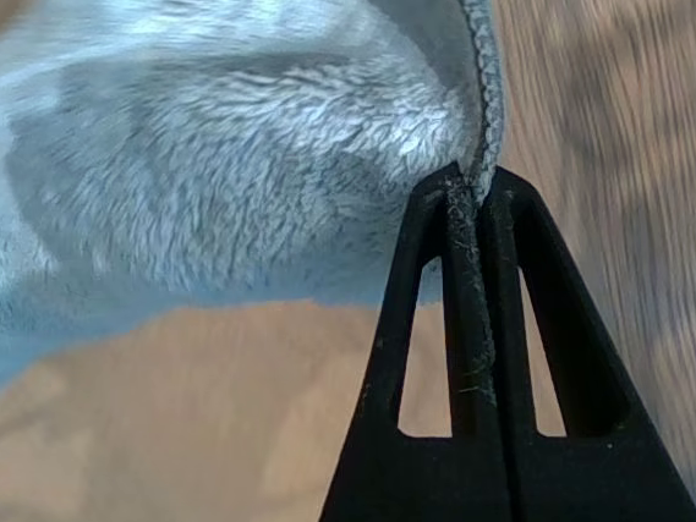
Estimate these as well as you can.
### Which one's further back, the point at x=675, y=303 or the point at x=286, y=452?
the point at x=675, y=303

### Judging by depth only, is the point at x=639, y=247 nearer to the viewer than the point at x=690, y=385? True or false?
true

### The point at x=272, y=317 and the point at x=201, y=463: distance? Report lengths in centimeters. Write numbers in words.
eight centimetres

